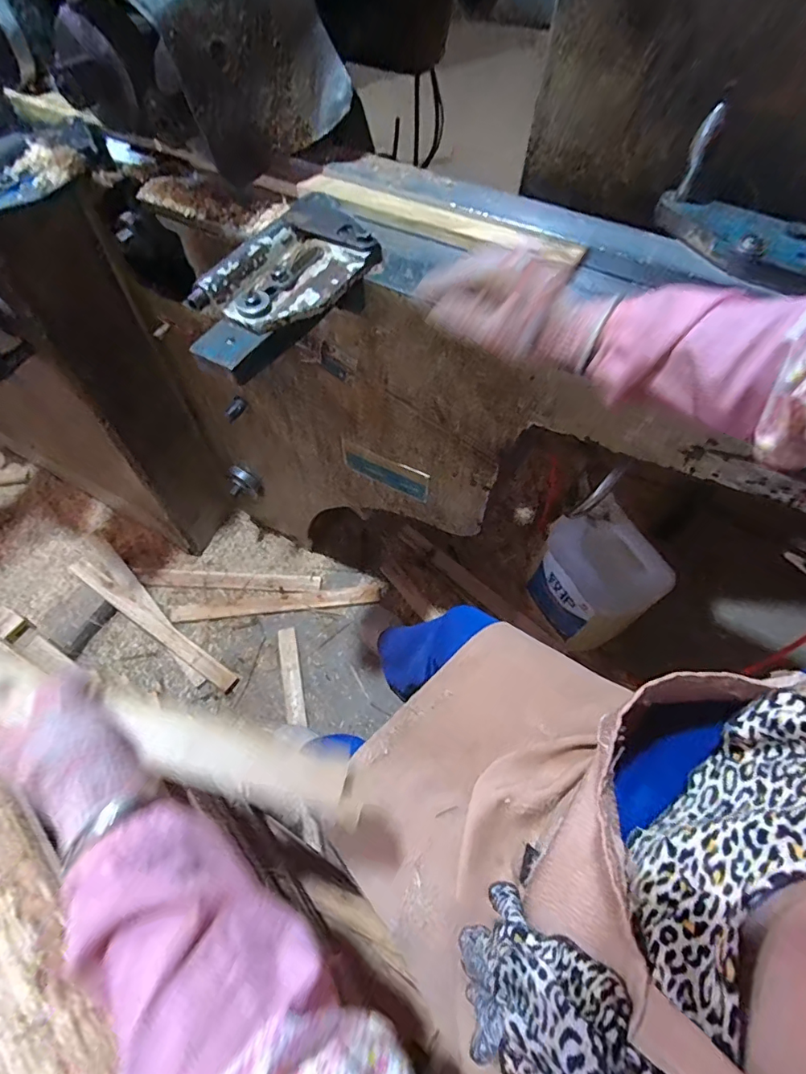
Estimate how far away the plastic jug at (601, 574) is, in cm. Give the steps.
Edges: (542, 615), (641, 533)
Physical span ≈ 27.4 cm
Span in the image = √((641 − 542)² + (615 − 533)²) = 129 px
Focal length ≈ 490 px
Depth = focal length × physical span ÷ span in the image = 490 × 27.4 ÷ 129 = 104.1 cm
